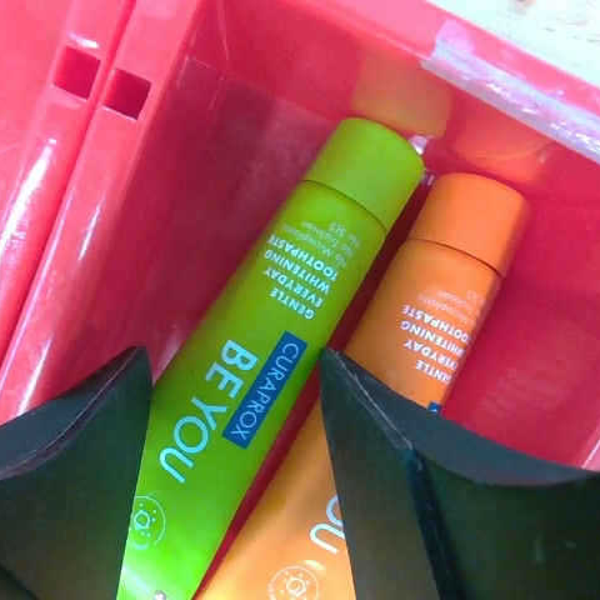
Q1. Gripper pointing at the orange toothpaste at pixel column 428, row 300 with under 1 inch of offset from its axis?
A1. no

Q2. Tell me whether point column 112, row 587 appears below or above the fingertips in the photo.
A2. In the photo, point column 112, row 587 is below the fingertips.

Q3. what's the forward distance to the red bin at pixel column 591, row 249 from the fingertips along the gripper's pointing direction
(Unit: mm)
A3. Approximately 9 millimeters.

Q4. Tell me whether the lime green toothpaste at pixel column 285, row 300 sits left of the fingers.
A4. no

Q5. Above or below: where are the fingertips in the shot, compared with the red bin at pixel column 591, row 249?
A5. The fingertips appear below the red bin at pixel column 591, row 249 in the shot.

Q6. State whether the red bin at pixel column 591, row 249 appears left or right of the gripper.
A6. I'd say right.

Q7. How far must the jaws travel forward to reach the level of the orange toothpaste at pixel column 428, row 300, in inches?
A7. 0.3 inches in the pointing direction.

